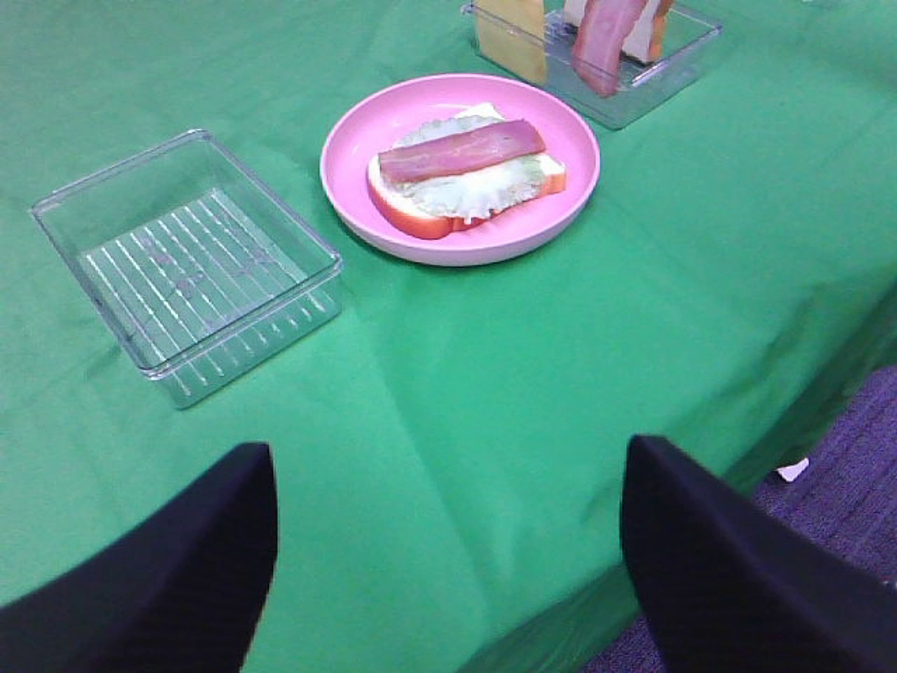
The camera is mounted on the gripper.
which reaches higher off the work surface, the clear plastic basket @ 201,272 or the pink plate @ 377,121 The clear plastic basket.
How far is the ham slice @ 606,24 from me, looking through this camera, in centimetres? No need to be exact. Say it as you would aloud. Fifty-five centimetres.
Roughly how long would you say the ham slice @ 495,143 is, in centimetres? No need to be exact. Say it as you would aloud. Thirteen centimetres.
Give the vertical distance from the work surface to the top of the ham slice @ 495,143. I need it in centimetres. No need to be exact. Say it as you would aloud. Three centimetres.
